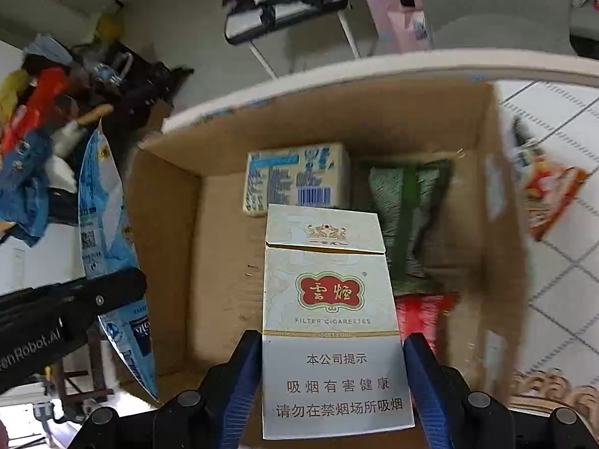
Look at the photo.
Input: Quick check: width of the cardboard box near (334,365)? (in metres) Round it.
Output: approximately 0.05 metres
